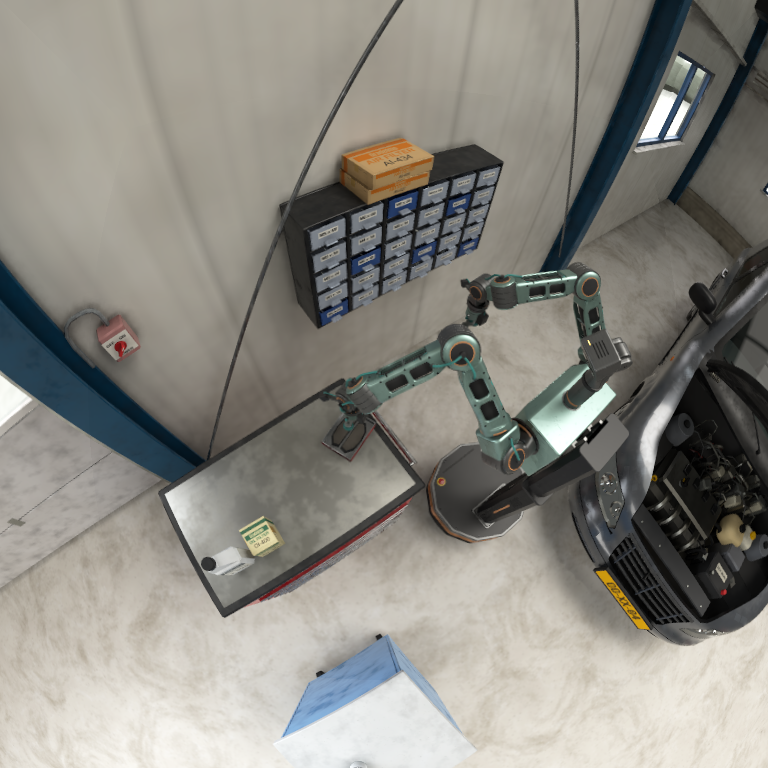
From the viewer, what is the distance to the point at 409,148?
1.086 m

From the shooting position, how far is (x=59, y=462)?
1.332 m

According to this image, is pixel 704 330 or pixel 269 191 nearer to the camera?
pixel 269 191

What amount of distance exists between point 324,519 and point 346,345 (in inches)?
43.99

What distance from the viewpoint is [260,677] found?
1599 millimetres

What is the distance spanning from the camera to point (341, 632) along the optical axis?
1771 mm

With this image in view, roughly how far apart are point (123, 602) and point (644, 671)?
3467 millimetres

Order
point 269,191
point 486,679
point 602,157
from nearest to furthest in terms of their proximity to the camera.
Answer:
point 269,191
point 486,679
point 602,157

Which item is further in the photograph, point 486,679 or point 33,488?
point 486,679

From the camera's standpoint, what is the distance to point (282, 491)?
3.903ft

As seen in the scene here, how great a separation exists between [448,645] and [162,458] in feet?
5.872

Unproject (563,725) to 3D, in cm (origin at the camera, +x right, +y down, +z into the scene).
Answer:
(111.8, 212.7, 146.3)

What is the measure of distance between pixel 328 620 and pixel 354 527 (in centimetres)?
109.5

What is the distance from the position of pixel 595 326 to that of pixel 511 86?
42.13 inches

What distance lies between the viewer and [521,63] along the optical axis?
1065mm

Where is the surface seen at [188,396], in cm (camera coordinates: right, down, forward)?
(-86.3, 5.5, 151.0)

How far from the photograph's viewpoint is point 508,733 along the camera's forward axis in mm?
1466

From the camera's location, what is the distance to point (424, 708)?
0.908 m

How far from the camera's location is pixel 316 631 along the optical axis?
69.46 inches

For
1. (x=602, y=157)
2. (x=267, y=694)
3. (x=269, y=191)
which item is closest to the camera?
(x=269, y=191)

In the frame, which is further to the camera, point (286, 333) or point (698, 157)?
point (698, 157)

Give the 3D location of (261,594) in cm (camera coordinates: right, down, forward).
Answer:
(-39.0, 67.0, 102.7)

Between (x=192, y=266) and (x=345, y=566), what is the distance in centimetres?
171.5
